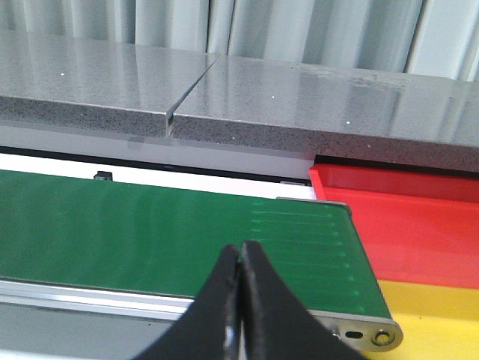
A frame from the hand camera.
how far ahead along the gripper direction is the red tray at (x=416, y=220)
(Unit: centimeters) 34.1
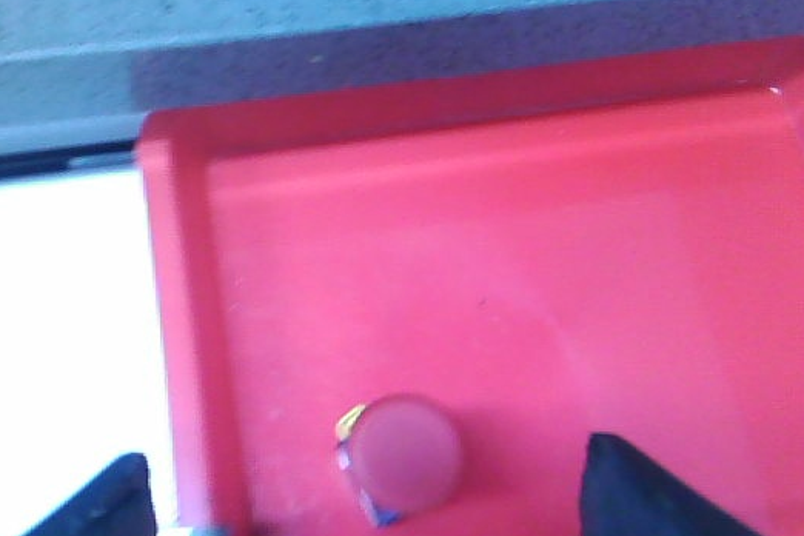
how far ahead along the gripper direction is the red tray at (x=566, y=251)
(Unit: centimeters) 23.6
